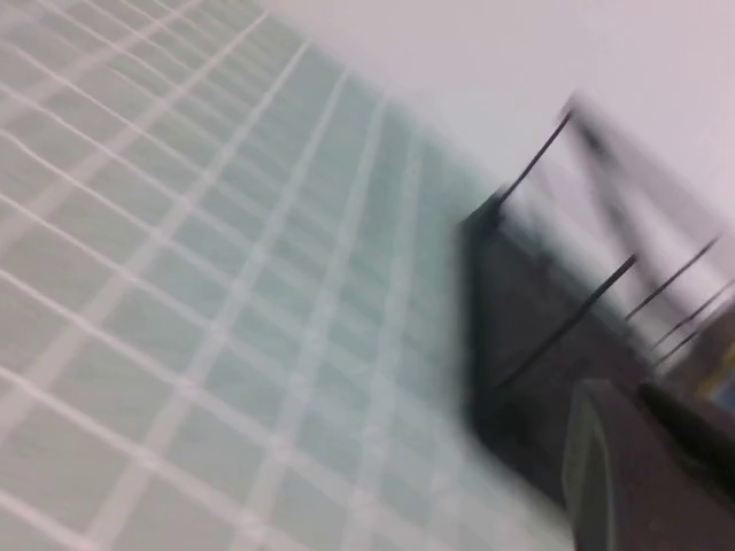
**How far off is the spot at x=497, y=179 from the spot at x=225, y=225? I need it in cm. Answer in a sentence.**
The distance of the spot at x=225, y=225 from the spot at x=497, y=179 is about 45 cm.

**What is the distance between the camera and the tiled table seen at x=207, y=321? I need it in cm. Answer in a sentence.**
The tiled table seen at x=207, y=321 lies at roughly 33 cm from the camera.

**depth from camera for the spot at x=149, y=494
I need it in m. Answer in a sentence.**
From the viewpoint of this photo, the spot at x=149, y=494 is 0.25 m away.

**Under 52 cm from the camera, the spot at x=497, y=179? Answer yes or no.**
No.

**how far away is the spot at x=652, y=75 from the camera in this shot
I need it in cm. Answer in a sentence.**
In this image, the depth of the spot at x=652, y=75 is roughly 71 cm.

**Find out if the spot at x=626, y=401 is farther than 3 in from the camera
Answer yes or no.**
Yes.

